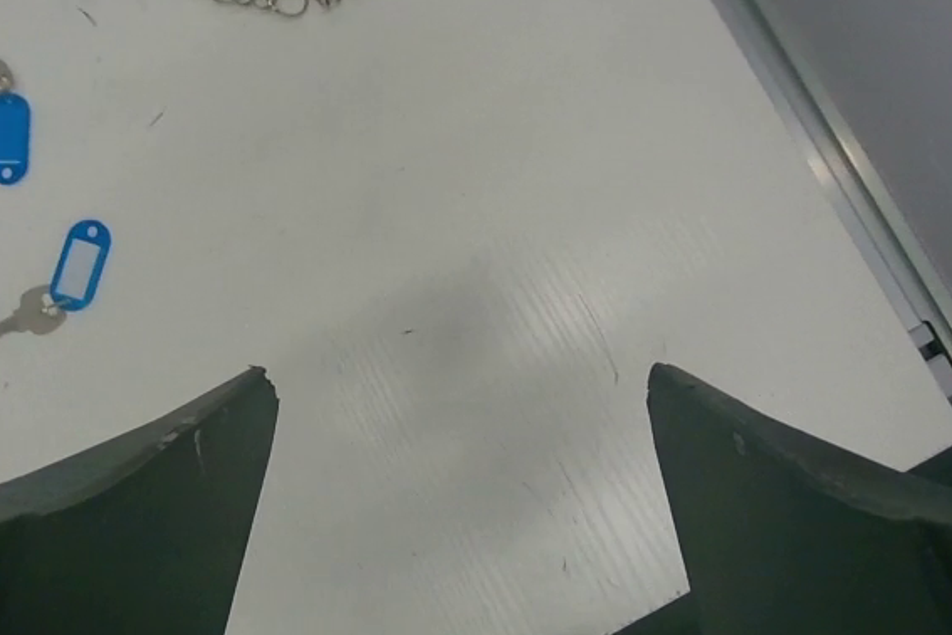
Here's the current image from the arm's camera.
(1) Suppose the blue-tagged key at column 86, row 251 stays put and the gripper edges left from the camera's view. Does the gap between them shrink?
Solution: Yes.
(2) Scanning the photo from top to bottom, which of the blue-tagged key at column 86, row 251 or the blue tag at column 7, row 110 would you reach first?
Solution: The blue tag.
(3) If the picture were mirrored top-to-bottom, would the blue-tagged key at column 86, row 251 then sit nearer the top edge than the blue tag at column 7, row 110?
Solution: Yes.
